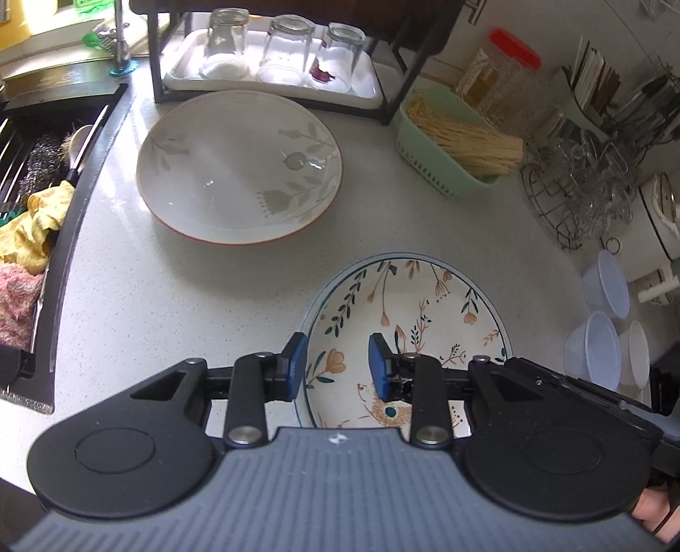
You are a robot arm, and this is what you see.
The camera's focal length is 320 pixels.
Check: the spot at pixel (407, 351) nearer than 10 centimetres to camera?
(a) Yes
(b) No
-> b
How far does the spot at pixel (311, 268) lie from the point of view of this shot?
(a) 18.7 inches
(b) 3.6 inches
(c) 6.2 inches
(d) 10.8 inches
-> d
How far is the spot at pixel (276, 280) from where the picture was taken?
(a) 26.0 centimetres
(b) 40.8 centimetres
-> a
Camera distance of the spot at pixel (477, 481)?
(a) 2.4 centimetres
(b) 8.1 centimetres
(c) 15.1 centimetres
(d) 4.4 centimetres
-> d
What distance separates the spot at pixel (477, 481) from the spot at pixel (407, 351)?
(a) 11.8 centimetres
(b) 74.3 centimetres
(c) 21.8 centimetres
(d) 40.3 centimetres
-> c
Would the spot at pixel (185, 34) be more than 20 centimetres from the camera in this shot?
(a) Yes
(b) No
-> a
